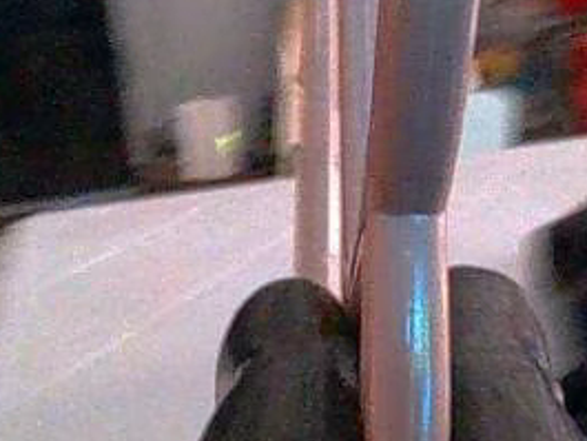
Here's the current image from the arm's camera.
### distance the pink bar seen at (397, 83) and the point at (54, 313)
19.3 in

### distance the point at (382, 3) and the point at (362, 408)
1.2 in

### distance the point at (335, 393) and the point at (60, 393)
15.0 in

### distance the point at (395, 242) and the point at (472, 353)
0.4 in

### what is distance of the pink bar seen at (397, 83) to the camera
2.8 in

